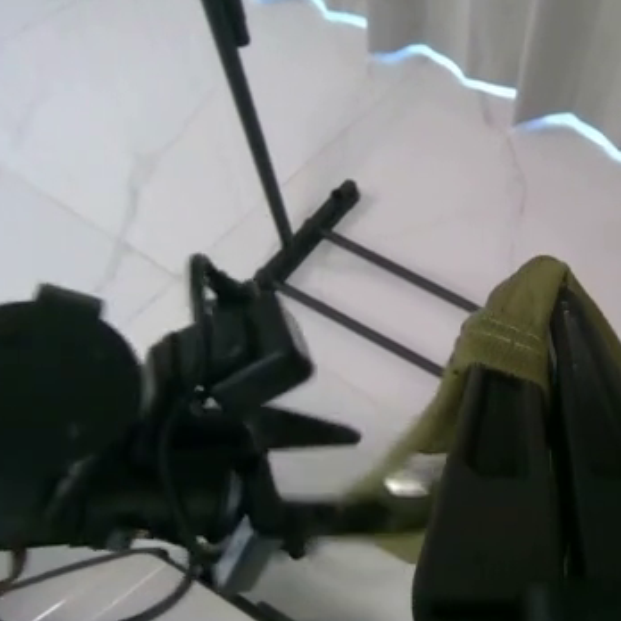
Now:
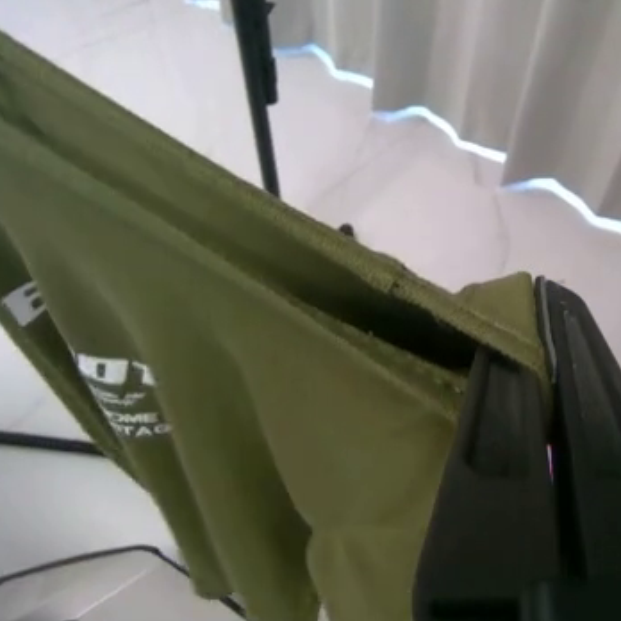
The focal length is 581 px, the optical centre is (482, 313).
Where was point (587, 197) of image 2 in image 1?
[609, 131]
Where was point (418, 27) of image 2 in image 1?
out of view
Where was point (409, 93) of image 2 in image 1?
[407, 31]
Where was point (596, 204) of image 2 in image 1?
[619, 138]
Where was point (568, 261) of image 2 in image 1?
[591, 203]
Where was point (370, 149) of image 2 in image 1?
[369, 96]
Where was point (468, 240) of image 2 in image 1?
[482, 187]
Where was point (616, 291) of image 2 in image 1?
out of view
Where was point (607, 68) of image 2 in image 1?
out of view
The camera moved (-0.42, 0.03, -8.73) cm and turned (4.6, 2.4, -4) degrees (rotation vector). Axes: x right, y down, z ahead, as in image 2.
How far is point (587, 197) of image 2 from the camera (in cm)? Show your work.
Same point in image 1: (609, 131)
Lens distortion: small
Without the rotation = (609, 131) rotated by (-4.6, -2.4, 4) degrees = (592, 190)
Shift in y = 190 - 197 = -7 px, too small to triangulate
Depth by eye: about 145.4 cm
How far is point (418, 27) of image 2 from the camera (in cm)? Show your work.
Same point in image 1: out of view, so can't triangulate
Depth by eye: about 140.2 cm
